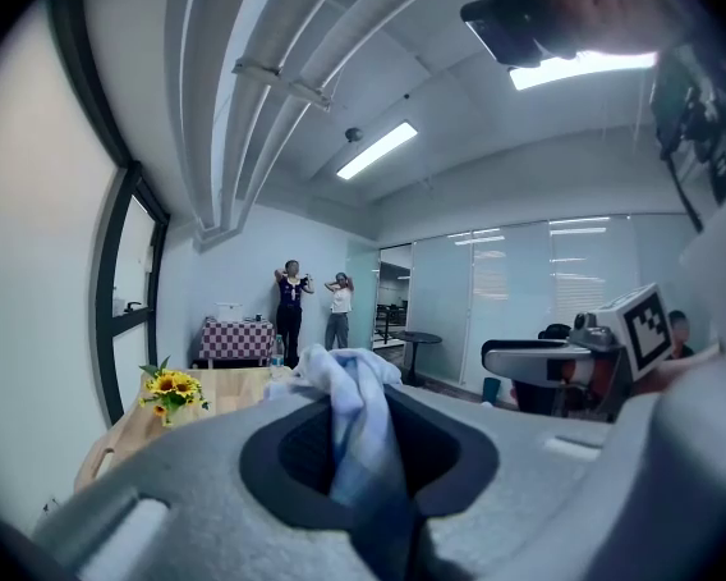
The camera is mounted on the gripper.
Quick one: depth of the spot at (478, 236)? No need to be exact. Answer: 232 centimetres
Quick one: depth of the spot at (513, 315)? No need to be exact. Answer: 193 centimetres
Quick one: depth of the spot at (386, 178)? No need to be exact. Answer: 278 centimetres
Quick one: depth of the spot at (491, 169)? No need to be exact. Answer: 209 centimetres
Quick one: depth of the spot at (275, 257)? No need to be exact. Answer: 262 centimetres
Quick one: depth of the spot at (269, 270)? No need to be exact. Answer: 257 centimetres
